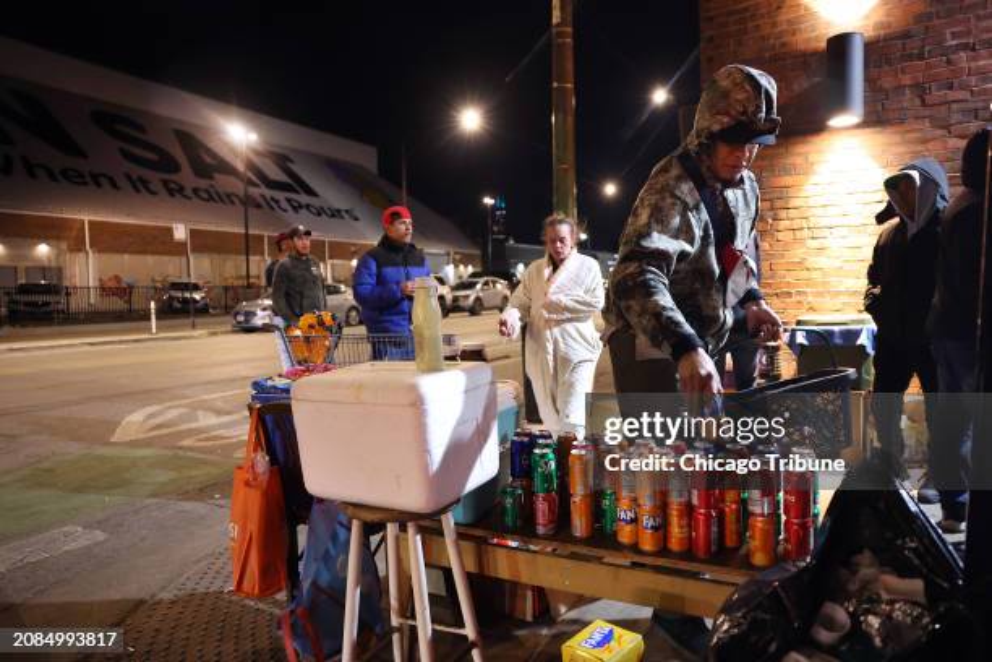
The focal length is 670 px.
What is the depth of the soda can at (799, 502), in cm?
204.9
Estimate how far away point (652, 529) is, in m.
2.197
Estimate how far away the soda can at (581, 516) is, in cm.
235.0
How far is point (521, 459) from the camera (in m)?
2.553
